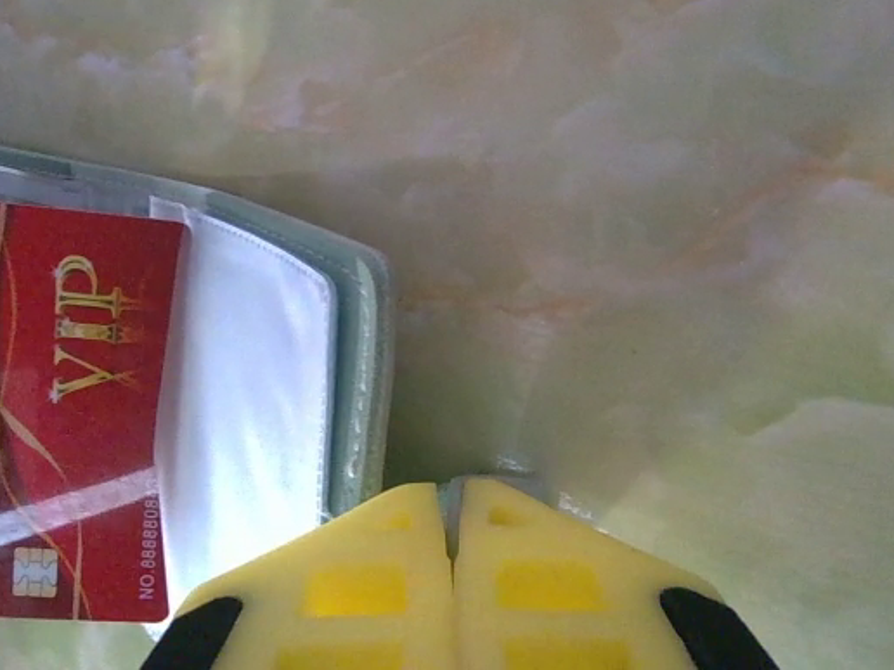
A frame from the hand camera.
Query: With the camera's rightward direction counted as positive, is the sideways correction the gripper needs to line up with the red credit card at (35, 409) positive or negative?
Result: negative
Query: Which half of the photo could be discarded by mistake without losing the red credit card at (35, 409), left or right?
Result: right
